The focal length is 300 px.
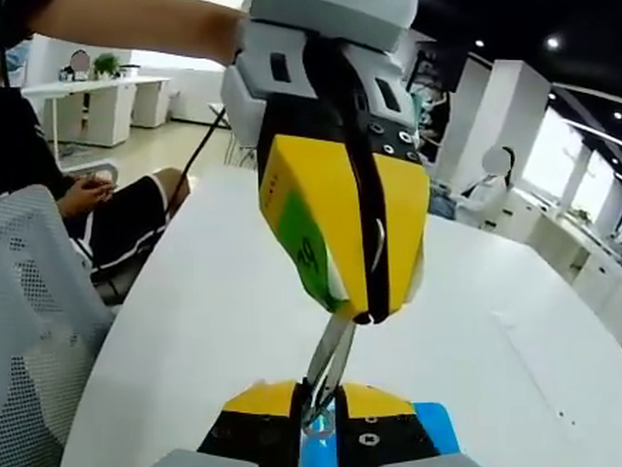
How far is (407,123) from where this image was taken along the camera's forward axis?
0.109 m

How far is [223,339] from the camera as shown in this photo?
291 millimetres

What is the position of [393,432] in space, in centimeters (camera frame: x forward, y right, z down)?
(6.9, 2.3, 5.5)

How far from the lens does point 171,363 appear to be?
0.243 metres

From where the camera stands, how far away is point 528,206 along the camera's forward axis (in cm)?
263.9

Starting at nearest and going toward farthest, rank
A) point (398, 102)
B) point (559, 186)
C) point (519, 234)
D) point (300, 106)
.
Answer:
point (300, 106)
point (398, 102)
point (519, 234)
point (559, 186)

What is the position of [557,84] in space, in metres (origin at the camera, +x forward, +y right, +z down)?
(2.935, 3.598, -2.282)

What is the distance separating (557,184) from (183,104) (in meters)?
6.363

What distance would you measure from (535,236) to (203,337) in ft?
10.518

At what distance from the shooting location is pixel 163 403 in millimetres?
204

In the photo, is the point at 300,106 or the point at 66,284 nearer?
the point at 300,106

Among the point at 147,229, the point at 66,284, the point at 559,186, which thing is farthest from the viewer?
the point at 559,186

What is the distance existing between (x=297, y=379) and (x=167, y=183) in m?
0.747

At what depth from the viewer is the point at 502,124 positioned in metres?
3.303

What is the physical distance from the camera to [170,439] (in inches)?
7.03

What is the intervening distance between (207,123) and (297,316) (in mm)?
4488

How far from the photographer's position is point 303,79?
9.9 cm

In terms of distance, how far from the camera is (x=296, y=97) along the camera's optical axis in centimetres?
9.2

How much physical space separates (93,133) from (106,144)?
0.238 m

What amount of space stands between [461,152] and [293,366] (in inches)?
187.78

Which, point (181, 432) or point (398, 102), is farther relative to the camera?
point (181, 432)

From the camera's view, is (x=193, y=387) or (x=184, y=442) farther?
(x=193, y=387)

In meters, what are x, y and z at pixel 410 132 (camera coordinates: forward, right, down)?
(0.108, 0.038, -0.040)
